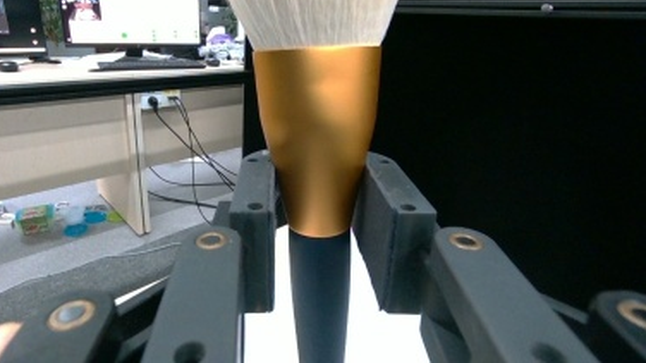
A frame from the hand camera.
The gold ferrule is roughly 2.6 cm across.
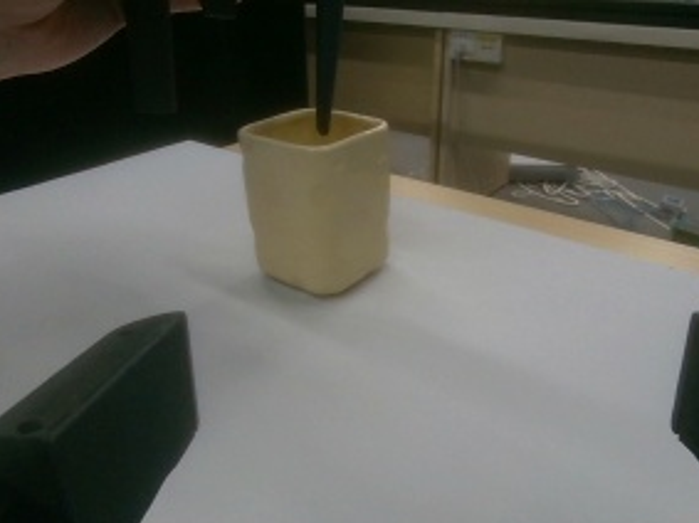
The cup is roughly 9.9 cm across.
